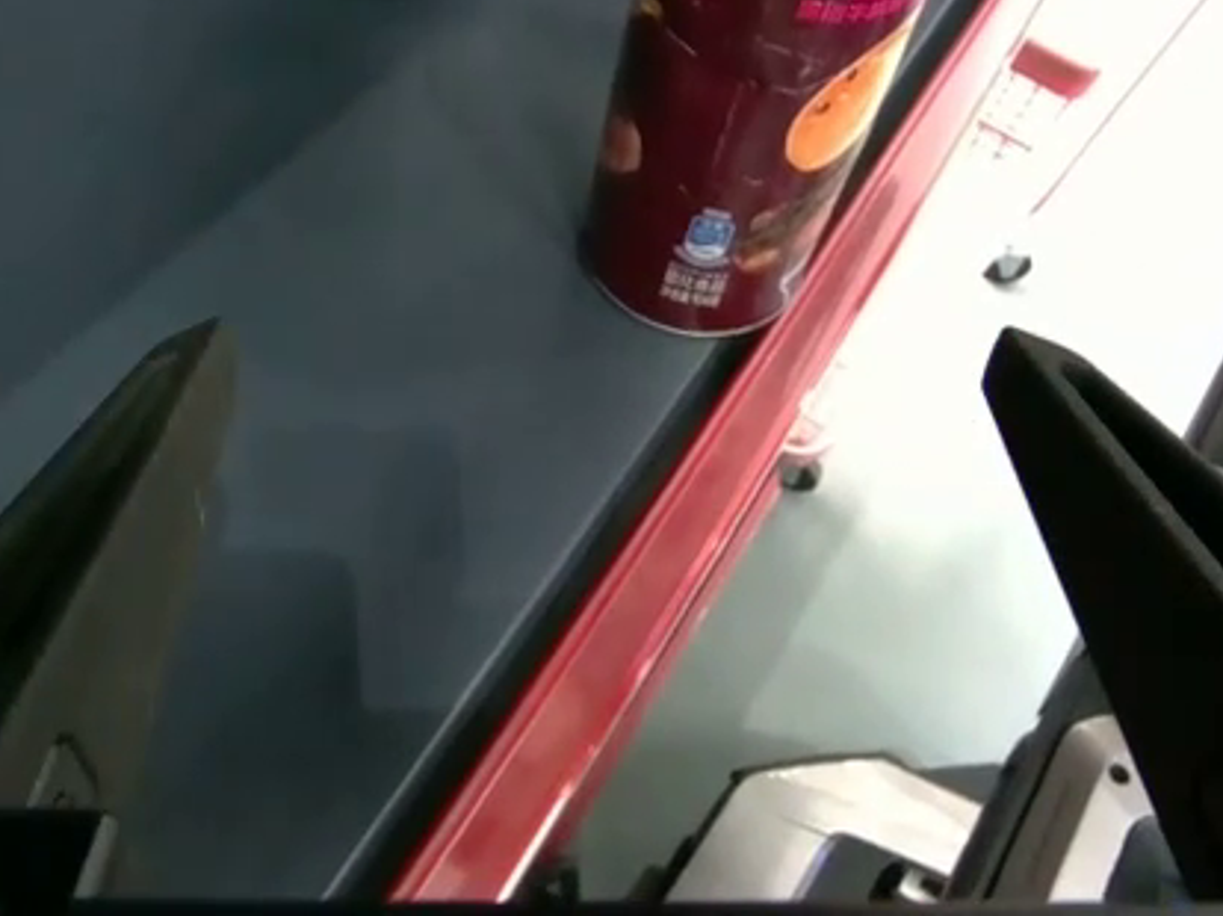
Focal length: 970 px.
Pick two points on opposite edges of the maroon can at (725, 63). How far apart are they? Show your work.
Real size ≈ 5.7 cm
Edge pixels: (628, 36), (875, 107)
Size in the image = sqrt((875 - 628)^2 + (107 - 36)^2) = 257 px
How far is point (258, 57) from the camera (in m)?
0.320
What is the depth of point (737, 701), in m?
1.173
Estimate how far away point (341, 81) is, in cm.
31.7
